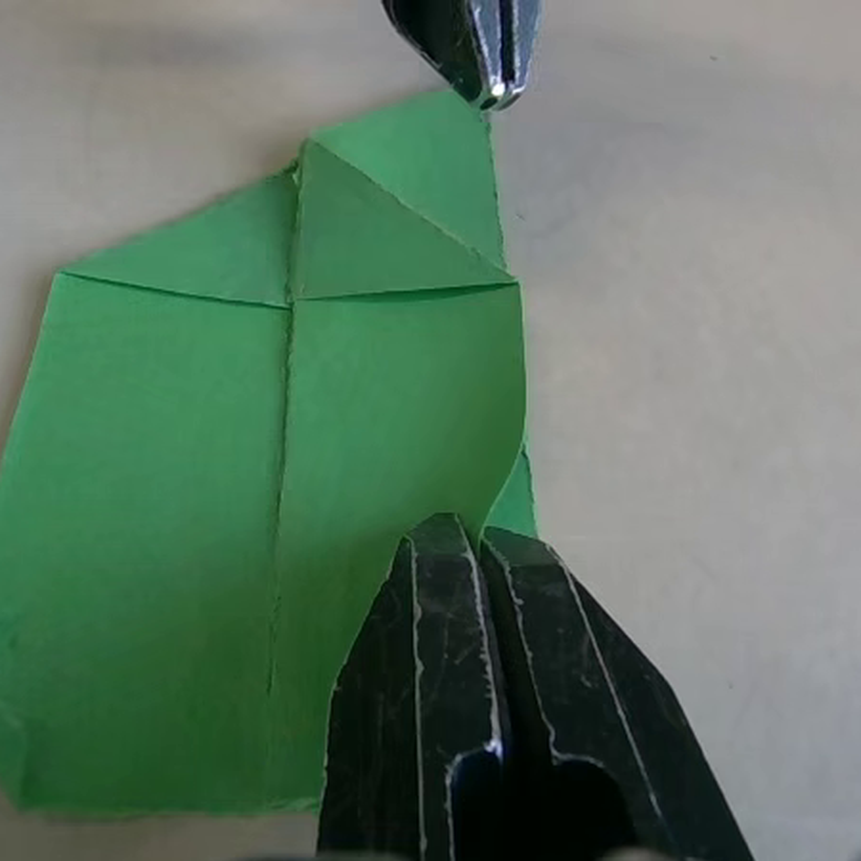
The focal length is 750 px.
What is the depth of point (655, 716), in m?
0.062
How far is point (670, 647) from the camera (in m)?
0.114
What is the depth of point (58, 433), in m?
0.110
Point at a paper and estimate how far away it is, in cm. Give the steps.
Pixel: (280, 377)
Edges: (25, 387), (481, 523)
Size in the image = √((481 - 25)² + (523 - 387)²) = 476 px
True size ≈ 7.2 cm
Distance from the camera = focal length × true size / size in the image = 750 × 7.2 / 476 = 11.3 cm
